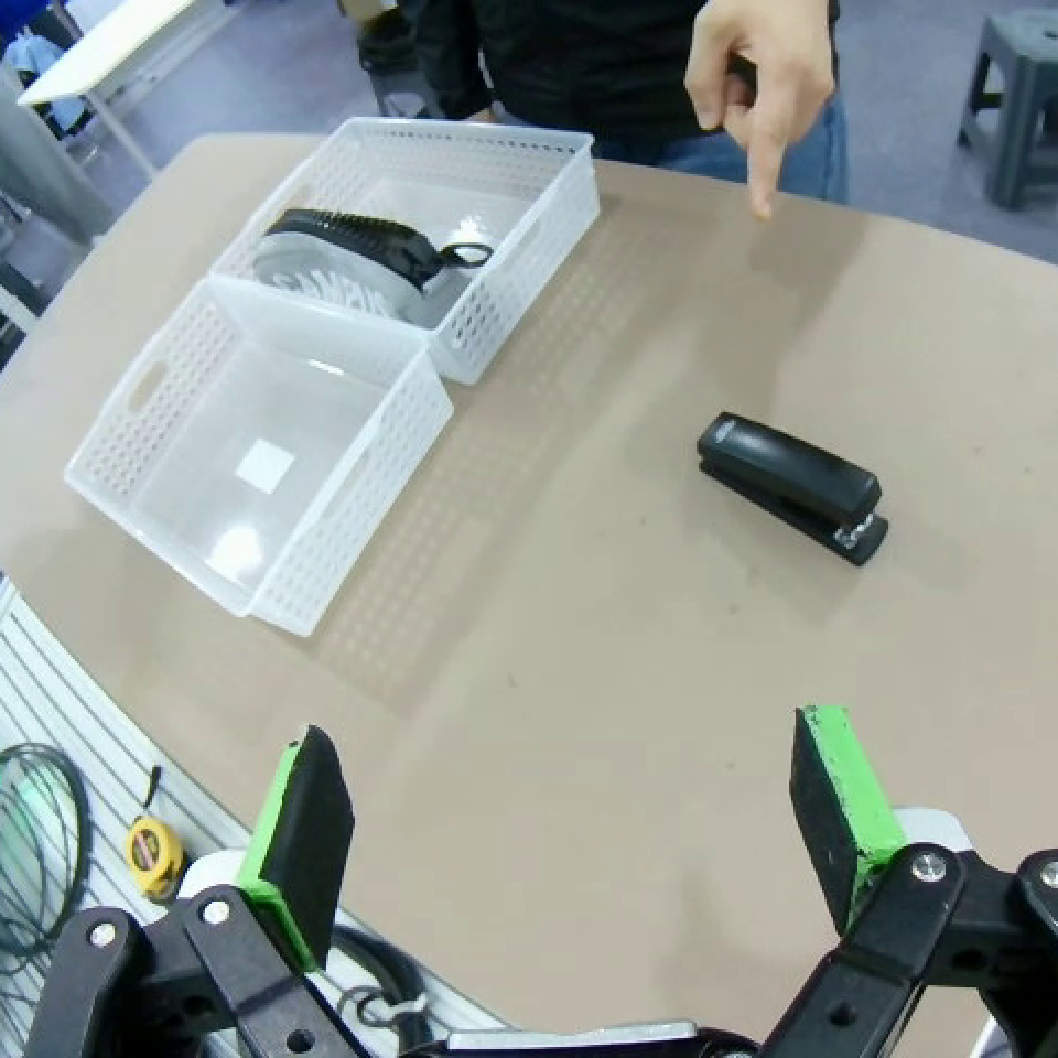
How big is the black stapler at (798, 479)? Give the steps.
Physical span ~ 11.8 cm
Opposite edges: (710, 425), (885, 532)
Span in the image = sqrt((885 - 710)**2 + (532 - 425)**2) = 205 px
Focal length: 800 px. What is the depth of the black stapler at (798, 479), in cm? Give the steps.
Distance from the camera = focal length * physical span / span in the image = 800 * 11.8 / 205 = 46.0 cm
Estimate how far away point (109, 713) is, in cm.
68.4
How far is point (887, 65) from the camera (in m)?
2.004
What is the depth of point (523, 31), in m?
0.623
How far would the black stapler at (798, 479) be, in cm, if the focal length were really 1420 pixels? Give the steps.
Distance from the camera = focal length * physical span / span in the image = 1420 * 11.8 / 205 = 81.7 cm
